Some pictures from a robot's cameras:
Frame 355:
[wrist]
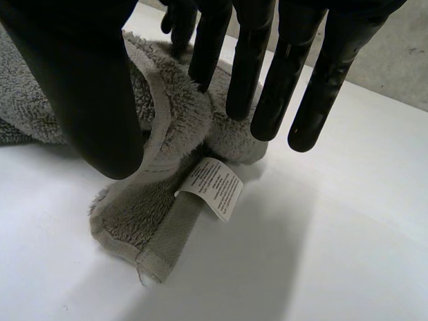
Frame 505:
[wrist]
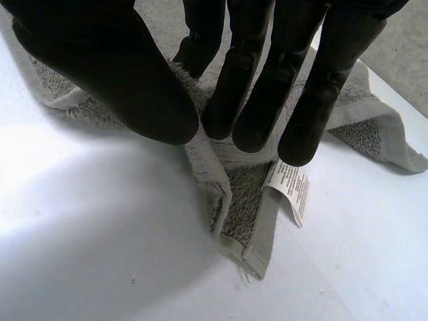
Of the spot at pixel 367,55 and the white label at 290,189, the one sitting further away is the spot at pixel 367,55.
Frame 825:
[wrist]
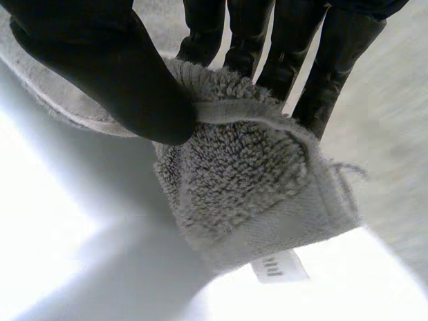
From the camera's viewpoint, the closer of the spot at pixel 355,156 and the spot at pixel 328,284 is the spot at pixel 328,284.
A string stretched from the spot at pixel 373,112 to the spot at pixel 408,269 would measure 12.7 inches.
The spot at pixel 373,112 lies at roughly 20.8 inches from the camera.
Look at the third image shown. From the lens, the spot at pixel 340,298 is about 13.8 inches away.
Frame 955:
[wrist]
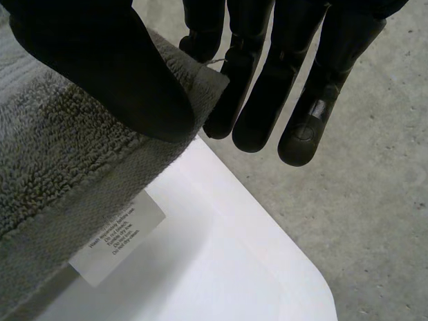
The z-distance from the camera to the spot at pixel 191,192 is 14.1 inches.
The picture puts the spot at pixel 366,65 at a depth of 17.3 inches.
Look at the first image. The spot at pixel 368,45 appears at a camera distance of 24.6 inches.
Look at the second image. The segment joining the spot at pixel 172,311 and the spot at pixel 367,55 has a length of 26.0 inches.
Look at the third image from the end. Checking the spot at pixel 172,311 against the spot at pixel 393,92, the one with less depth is the spot at pixel 172,311.
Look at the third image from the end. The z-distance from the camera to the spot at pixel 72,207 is 4.9 inches.
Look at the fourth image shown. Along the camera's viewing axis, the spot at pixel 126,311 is 7.0 inches out.
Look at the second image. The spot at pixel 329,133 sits 11.3 inches from the camera.
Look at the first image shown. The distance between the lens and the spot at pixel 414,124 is 19.7 inches.
